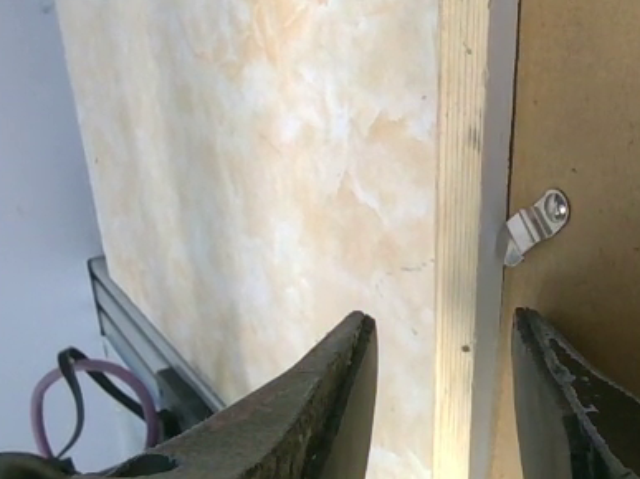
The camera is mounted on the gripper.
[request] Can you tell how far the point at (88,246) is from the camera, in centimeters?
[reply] ~67.6cm
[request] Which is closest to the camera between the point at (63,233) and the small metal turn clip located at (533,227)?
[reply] the small metal turn clip located at (533,227)
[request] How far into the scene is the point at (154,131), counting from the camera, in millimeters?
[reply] ~414mm
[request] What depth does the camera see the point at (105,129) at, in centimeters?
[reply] ~51.9cm
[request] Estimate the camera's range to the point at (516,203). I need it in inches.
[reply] ~5.4in
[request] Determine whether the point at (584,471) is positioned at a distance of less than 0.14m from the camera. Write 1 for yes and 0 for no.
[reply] 1
